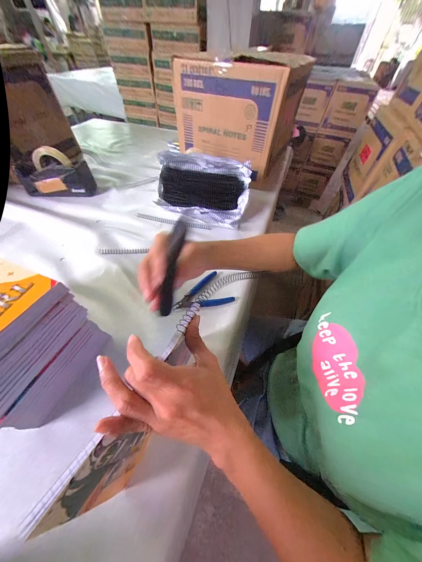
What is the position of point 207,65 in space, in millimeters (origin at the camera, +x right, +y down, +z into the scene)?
(-10, -561, 483)

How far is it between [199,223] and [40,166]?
52.3 cm

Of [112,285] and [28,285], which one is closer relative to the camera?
[28,285]

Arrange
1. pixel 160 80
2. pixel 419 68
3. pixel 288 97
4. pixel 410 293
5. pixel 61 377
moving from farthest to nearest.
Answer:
pixel 160 80
pixel 419 68
pixel 288 97
pixel 61 377
pixel 410 293

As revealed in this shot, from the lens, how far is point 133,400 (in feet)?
0.496

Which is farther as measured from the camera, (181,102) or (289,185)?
(289,185)

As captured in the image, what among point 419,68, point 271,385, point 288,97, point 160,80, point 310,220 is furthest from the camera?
point 310,220

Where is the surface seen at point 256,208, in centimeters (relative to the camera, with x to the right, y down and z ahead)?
(15.6, -24.7, 63.1)

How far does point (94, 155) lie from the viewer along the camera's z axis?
0.850 meters

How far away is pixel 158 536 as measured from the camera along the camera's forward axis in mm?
209

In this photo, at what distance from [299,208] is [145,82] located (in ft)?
5.831

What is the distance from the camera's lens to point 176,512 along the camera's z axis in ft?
0.729

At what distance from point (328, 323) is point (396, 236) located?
11.6cm

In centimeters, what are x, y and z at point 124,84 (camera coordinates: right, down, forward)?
(-74.5, -169.9, 160.1)

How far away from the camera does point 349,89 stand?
1.295 m

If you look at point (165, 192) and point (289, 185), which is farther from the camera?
point (289, 185)

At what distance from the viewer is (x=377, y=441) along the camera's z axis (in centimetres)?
15.3

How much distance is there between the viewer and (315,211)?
2.014 m

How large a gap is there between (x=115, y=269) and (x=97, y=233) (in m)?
0.142

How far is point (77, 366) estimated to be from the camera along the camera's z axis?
283mm

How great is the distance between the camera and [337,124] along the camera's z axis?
1.476 meters

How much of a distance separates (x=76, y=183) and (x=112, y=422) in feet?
2.299

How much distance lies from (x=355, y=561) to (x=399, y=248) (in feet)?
0.899
